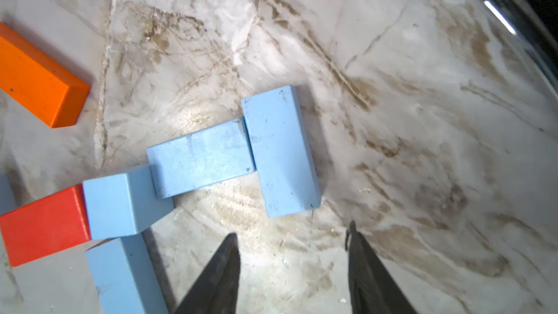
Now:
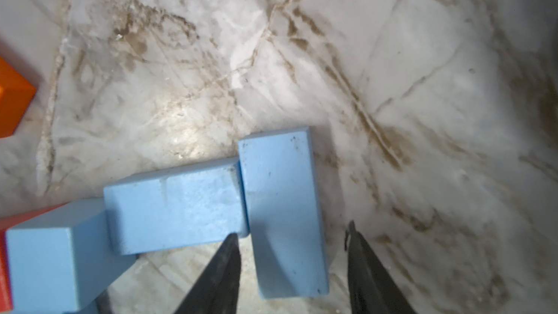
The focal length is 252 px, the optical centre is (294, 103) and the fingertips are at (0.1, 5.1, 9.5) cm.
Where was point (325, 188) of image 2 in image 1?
[312, 133]
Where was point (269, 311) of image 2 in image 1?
[279, 237]
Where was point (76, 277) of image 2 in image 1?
[133, 210]
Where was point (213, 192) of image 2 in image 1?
[226, 140]
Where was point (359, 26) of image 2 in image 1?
[325, 3]
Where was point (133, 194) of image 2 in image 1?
[168, 150]
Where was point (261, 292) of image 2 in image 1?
[269, 212]
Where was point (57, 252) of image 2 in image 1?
[119, 192]
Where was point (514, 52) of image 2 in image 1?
[446, 6]
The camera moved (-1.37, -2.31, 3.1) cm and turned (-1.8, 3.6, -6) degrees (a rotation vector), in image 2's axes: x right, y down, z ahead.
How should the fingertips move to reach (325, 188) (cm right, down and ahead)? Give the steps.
In image 1: (312, 133)
Lens distortion: small
Corrected for the turn = (312, 133) rotated by (1.8, -3.6, 6) degrees = (293, 126)
Disparity in y = 126 - 188 = -62 px
Pixels from centre = 126 - 103 = 23 px
Depth = (focal length · move down - pixels from centre · move ahead) / disparity = (252 · (-2.31) - 23 · 3.1) / (-62) = (-582.12 - 71.3) / (-62) = -653.42 / (-62) = 10.5 cm
Right of the camera ≈ 1.3 cm
Down from the camera ≈ 3.3 cm
From the fingertips = (right, down, depth) - fingertips = (1.3, 3.3, 10.5) - (0.1, 5.1, 9.5) = (1.2, -1.8, 1.0) cm
Is that point where the fingertips would close? no
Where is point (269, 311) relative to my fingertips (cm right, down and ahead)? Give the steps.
In image 1: (279, 237)
Lens distortion: small
Corrected for the turn = (279, 237) rotated by (1.8, -3.6, 6) degrees = (250, 225)
Disparity in y = 225 - 311 = -86 px
Pixels from centre = 225 - 103 = 122 px
Depth = (focal length · move down - pixels from centre · move ahead) / disparity = (252 · (-2.31) - 122 · 3.1) / (-86) = (-582.12 - 378.2) / (-86) = -960.32 / (-86) = 11.2 cm
Right of the camera ≈ -1.2 cm
Down from the camera ≈ 8.7 cm
From the fingertips = (right, down, depth) - fingertips = (-1.2, 8.7, 11.2) - (0.1, 5.1, 9.5) = (-1.3, 3.6, 1.7) cm
Is that point where the fingertips would close? no
